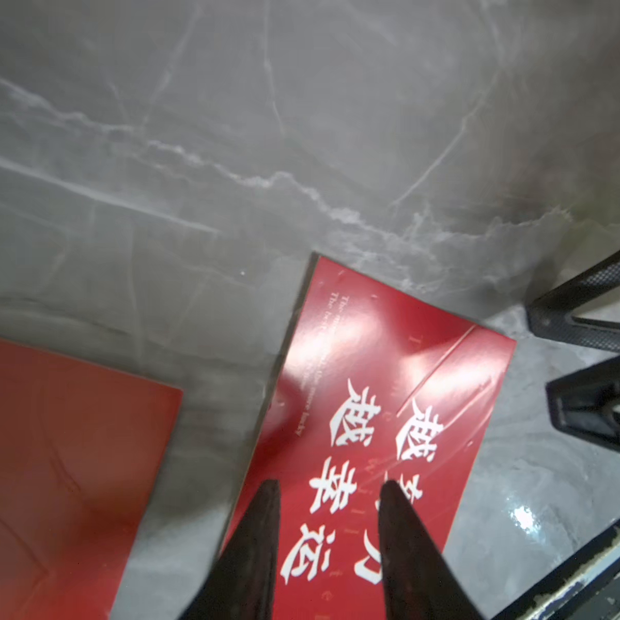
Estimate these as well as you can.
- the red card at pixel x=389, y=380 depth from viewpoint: 132 mm
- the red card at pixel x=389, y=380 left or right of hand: Right
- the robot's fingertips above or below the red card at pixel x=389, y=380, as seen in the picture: Below
